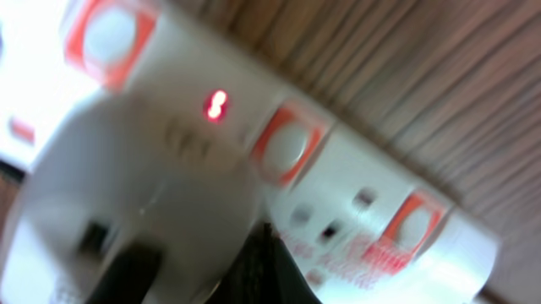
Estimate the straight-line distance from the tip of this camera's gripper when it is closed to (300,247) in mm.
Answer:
12

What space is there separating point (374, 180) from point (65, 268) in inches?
3.35

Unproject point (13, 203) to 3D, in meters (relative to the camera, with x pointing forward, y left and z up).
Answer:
(0.128, 0.120, -0.025)

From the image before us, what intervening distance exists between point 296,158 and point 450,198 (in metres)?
0.081

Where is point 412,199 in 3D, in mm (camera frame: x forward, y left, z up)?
(91, -48, -16)

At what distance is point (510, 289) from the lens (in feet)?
0.477

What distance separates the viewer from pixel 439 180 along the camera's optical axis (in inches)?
4.48

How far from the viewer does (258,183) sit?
0.084 meters

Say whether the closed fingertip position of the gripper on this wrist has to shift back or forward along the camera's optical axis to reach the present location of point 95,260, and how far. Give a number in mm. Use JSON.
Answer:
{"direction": "back", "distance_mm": 33}

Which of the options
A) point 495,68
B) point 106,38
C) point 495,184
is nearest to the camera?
point 106,38

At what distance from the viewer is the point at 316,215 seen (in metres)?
0.091

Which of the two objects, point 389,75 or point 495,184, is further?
point 495,184

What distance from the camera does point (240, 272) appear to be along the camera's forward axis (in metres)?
0.066

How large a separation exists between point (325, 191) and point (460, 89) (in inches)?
2.40

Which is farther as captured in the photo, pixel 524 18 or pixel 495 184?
pixel 495 184

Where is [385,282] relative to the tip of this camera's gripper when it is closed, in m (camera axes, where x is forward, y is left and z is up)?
(0.011, -0.045, -0.016)

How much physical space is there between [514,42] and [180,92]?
0.349 feet

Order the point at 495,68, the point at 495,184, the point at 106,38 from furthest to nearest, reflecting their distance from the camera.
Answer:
the point at 495,184 > the point at 495,68 > the point at 106,38

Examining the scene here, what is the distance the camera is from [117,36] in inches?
2.70

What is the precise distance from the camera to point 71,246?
62mm

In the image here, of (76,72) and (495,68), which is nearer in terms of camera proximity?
(76,72)

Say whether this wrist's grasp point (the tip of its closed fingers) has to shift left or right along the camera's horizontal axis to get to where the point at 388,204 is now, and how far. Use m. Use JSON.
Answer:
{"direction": "right", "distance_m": 0.040}

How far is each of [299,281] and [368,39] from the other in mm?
76

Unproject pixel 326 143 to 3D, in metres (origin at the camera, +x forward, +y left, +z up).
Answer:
(0.082, -0.017, 0.002)

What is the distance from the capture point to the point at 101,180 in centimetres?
6.4

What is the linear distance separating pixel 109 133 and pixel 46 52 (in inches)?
1.03

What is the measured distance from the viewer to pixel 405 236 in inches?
3.74
